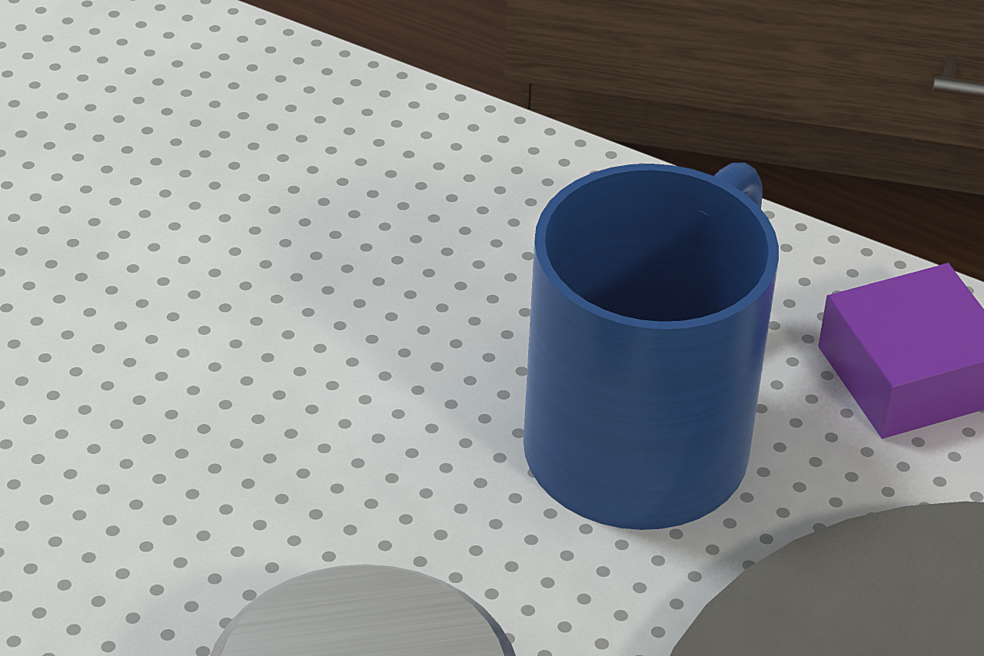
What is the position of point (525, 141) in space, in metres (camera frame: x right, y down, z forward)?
(0.012, -0.065, 0.878)

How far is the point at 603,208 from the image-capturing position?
2.451 feet

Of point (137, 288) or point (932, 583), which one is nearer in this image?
point (932, 583)

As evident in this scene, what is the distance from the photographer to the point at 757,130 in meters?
2.04

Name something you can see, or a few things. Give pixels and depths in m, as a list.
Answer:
- mug (640, 383): 0.709 m

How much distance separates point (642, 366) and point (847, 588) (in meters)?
0.09

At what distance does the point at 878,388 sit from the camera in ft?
2.54

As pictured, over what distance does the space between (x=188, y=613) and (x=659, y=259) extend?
17.7cm

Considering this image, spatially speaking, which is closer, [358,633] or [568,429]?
[358,633]

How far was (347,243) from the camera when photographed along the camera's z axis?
838mm

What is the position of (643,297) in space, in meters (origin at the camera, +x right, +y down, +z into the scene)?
(0.047, -0.009, 0.777)

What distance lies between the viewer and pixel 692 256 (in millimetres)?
760

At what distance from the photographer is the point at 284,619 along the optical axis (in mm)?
679

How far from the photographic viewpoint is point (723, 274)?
756 millimetres

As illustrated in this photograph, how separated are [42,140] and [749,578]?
30.6cm

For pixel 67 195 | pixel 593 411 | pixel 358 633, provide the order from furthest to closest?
pixel 67 195, pixel 593 411, pixel 358 633

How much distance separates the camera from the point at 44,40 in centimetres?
91.1

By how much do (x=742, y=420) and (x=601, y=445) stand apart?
0.04 meters
